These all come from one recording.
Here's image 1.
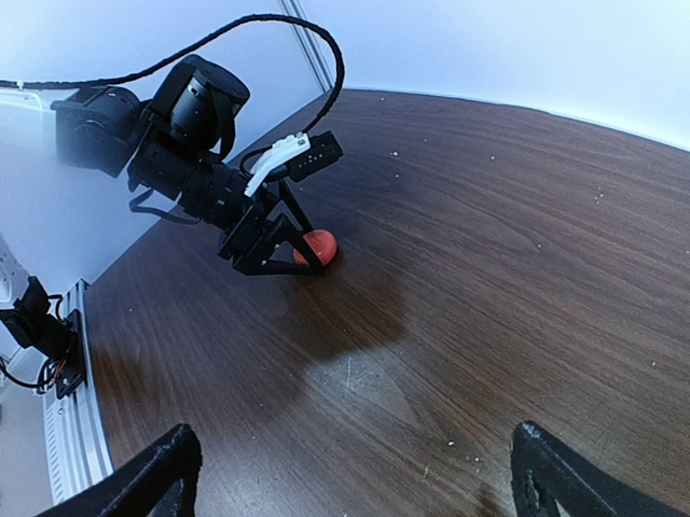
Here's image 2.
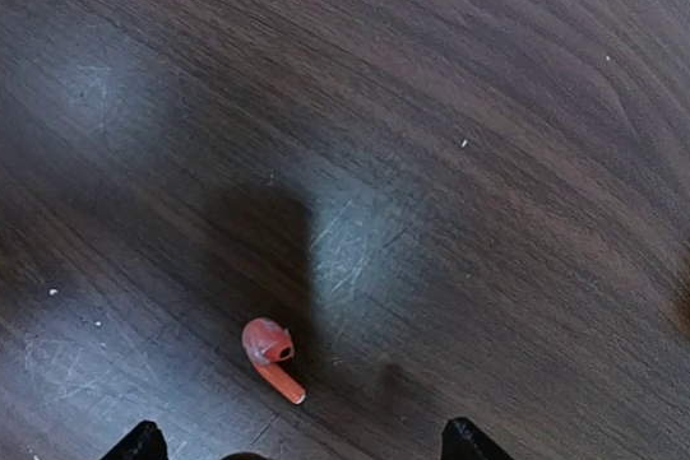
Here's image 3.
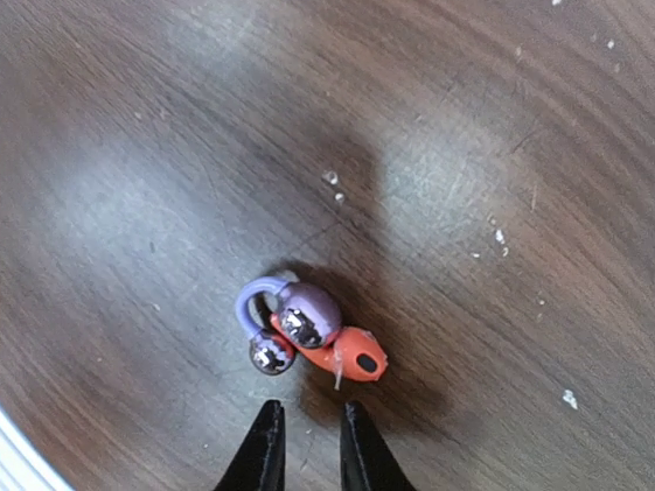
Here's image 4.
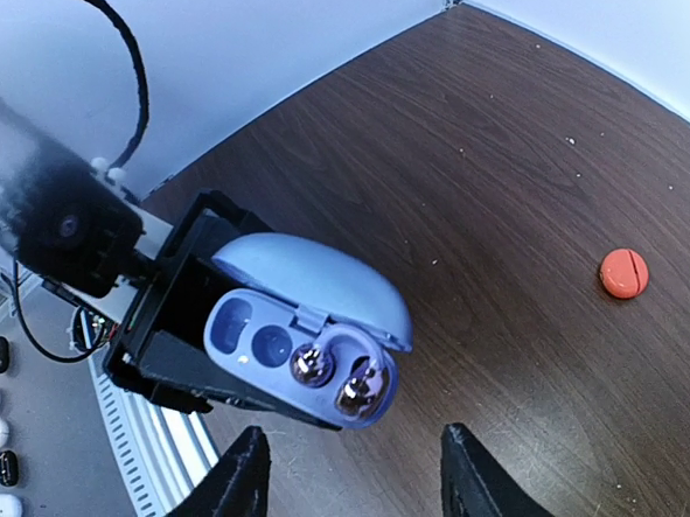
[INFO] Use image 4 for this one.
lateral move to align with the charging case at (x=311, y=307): 0.01 meters left.
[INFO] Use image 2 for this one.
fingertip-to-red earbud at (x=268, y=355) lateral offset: 0.01 meters left.
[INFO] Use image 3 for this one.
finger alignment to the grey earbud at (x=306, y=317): 0.00 meters left, 0.02 meters up.
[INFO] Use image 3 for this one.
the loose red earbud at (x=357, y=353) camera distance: 0.10 meters.
